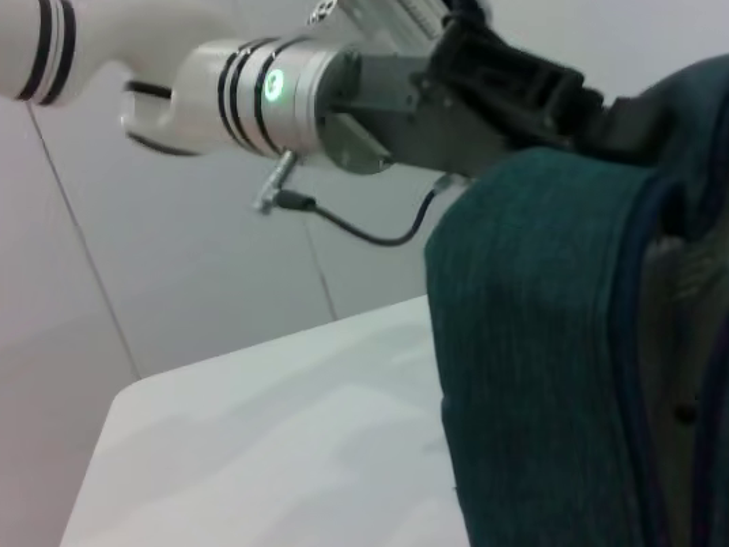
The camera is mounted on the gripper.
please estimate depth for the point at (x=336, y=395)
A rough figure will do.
22 inches from the camera.
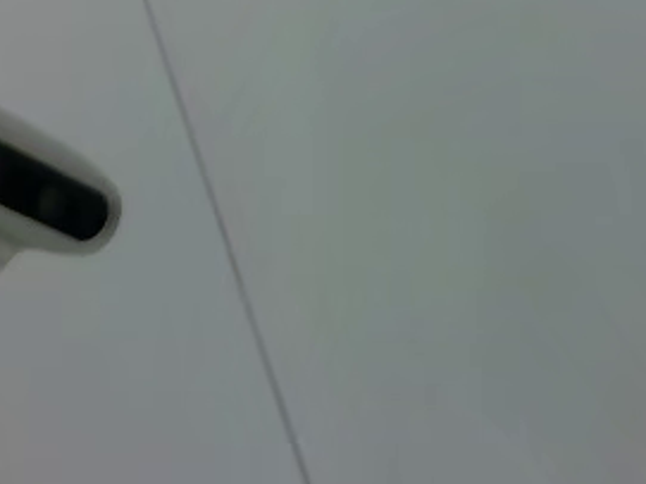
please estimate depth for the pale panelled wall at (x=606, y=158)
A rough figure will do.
20 inches from the camera.
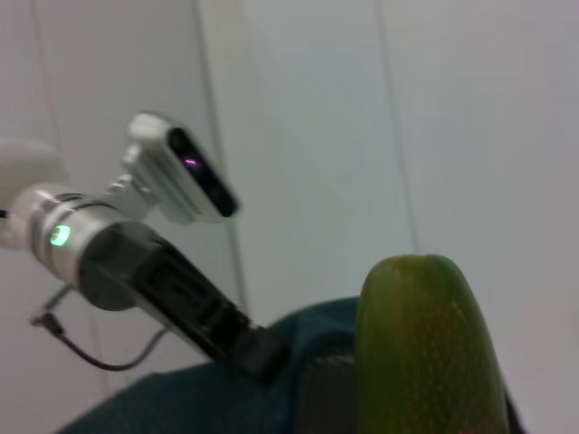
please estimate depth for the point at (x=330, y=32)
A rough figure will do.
24 inches from the camera.
